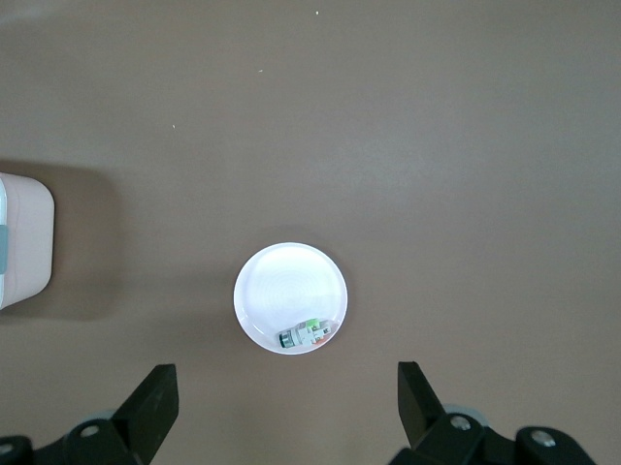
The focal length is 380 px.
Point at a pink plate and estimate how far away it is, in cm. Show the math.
Pixel: (267, 292)
Edges: (234, 304), (346, 293)
Apparent size = √((346 - 234)² + (304 - 293)²) = 113 px
True size ≈ 18.4 cm
Distance = focal length × true size / apparent size = 380 × 18.4 / 113 = 61.9 cm
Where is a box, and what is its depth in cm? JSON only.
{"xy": [19, 243], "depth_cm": 53.4}
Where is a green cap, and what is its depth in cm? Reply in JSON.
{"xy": [285, 340], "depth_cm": 60.2}
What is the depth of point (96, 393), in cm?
64.0
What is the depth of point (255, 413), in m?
0.64
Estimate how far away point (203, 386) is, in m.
0.64
